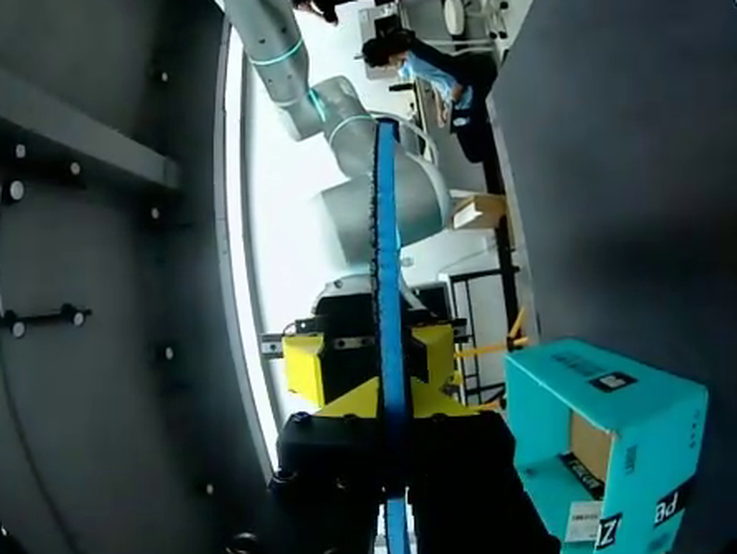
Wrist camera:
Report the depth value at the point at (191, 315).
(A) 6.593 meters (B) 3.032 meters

(B)

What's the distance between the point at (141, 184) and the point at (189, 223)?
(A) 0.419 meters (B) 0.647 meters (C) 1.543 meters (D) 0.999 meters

(B)

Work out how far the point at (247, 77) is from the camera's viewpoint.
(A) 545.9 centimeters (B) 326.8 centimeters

(B)

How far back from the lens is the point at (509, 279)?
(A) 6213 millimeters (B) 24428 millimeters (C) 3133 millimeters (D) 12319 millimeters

(C)

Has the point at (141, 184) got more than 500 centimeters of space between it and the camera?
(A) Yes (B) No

(B)

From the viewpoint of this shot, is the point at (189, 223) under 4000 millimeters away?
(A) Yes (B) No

(A)

